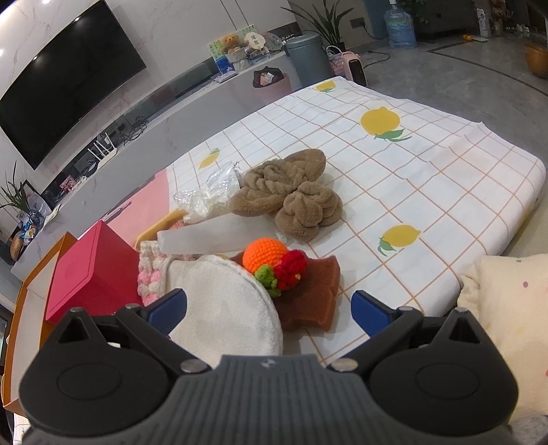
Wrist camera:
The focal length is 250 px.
> How far does the surface at [121, 103] lie from the point of view of this shot?
approx. 1.48 m
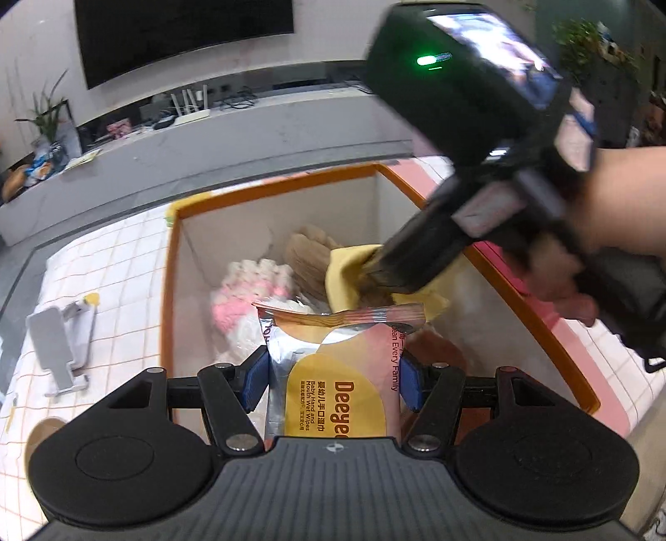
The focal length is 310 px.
> How far does the surface at [143, 186] lie from the point of view of this shot?
approx. 1.47 m
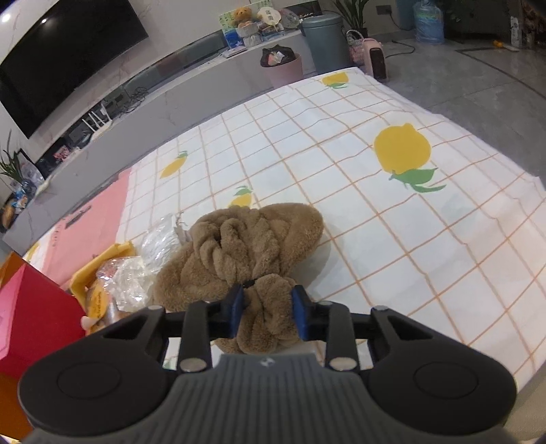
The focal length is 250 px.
> How far does the surface at [122, 66] lie from the point of view of this shot?
approx. 1.25 m
